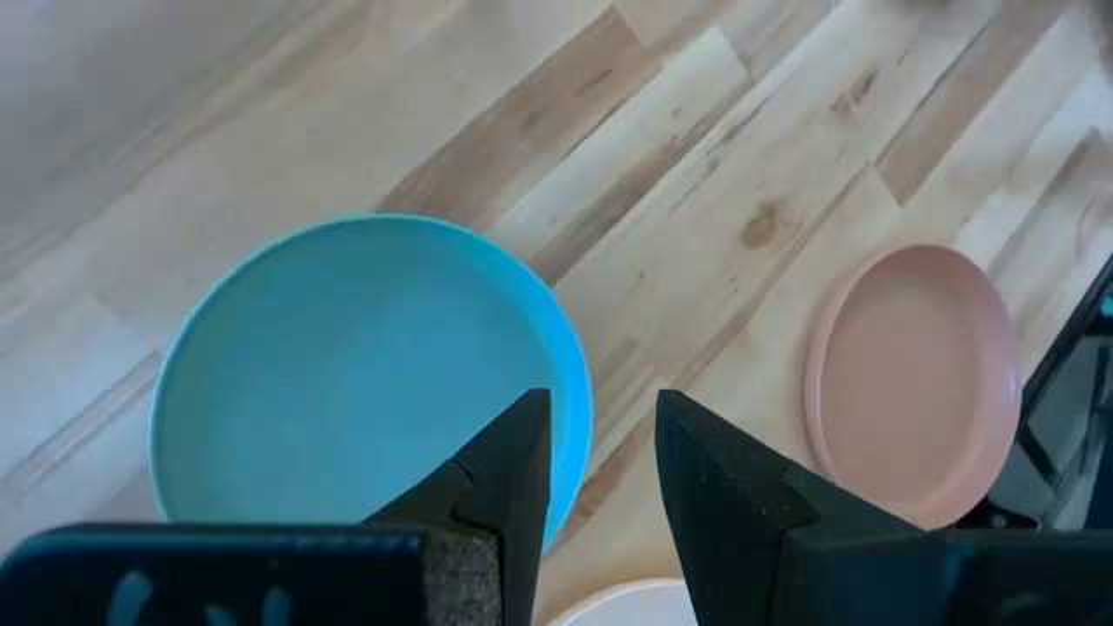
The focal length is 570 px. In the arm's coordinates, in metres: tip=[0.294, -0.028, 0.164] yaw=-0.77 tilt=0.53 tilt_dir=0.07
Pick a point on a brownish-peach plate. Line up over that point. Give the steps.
Brownish-peach plate: pixel (913, 362)
Going straight down, the gripper lands at: (450, 370)
Offset right in the picture ~ 0.317 m
Offset up in the picture ~ -0.003 m
Picture right, in the arm's axes = (cos(yaw), sin(yaw)) = (cos(-0.77), sin(-0.77)) = (0.718, -0.696)
Picture up, in the arm's axes = (-sin(yaw), cos(yaw)) = (0.696, 0.718)
Move = offset right * picture right + offset up * picture up = 0.317 * (0.718, -0.696) + (-0.003) * (0.696, 0.718) = (0.226, -0.223) m
New position = tip + move = (0.294, -0.028) + (0.226, -0.223) = (0.520, -0.251) m
Length of the move = sqrt(0.226**2 + (-0.223)**2) = 0.317 m
Lined up before the move (within 0.02 m)? 0.317 >= 0.02, so no
